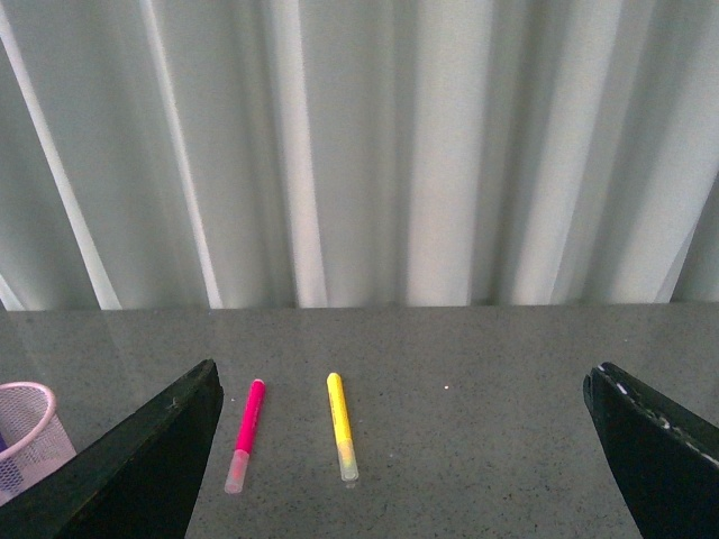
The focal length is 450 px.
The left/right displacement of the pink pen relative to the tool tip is 0.121 meters left.
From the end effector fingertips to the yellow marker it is 0.367 meters.
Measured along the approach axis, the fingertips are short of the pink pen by 0.236 meters.
